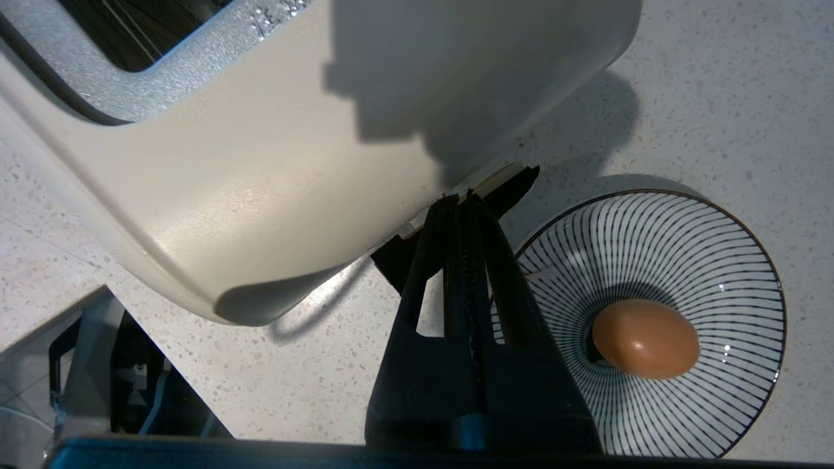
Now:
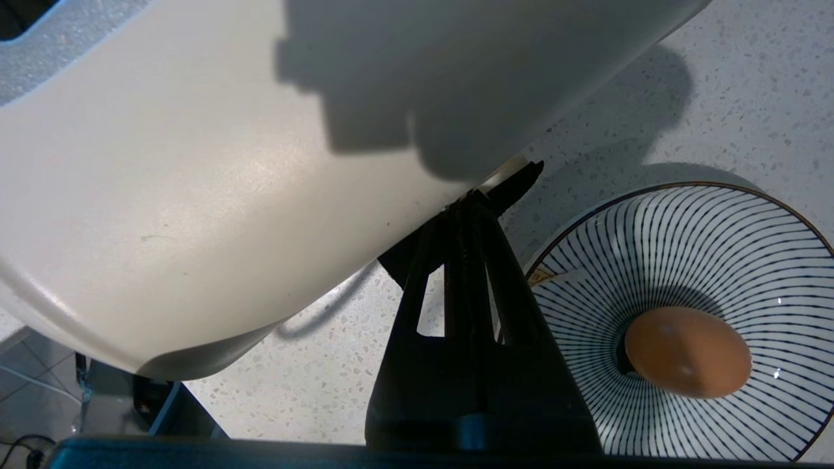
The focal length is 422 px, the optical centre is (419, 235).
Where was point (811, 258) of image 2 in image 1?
[747, 255]
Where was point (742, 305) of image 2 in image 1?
[693, 299]
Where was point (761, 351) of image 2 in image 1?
[710, 339]
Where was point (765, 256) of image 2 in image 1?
[709, 255]
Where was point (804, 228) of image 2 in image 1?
[739, 228]
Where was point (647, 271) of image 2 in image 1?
[610, 269]
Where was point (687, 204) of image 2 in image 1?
[642, 209]
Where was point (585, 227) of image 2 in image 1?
[555, 230]
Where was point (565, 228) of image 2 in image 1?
[536, 231]
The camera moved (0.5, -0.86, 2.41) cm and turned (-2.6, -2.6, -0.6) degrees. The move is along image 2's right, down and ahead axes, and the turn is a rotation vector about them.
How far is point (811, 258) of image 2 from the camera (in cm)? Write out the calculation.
In image 1: (747, 255)
Lens distortion: small
Without the rotation = (747, 255) rotated by (2.6, 2.6, 0.6) degrees = (778, 240)
Shift in x = 778 − 811 = -33 px
Pixels from centre = 778 − 419 = 359 px
Depth = (focal length × move right − pixels from centre × move ahead) / shift = (422 × 0.5 − 359 × 2.41) / (-33) = (211 − 865.19) / (-33) = -654.19 / (-33) = 19.8 cm
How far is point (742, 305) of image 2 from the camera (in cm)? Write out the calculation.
In image 1: (693, 299)
Lens distortion: small
Without the rotation = (693, 299) rotated by (2.6, 2.6, 0.6) degrees = (719, 284)
Shift in x = 719 − 742 = -23 px
Pixels from centre = 719 − 419 = 300 px
Depth = (focal length × move right − pixels from centre × move ahead) / shift = (422 × 0.5 − 300 × 2.41) / (-23) = (211 − 723) / (-23) = -512 / (-23) = 22.3 cm
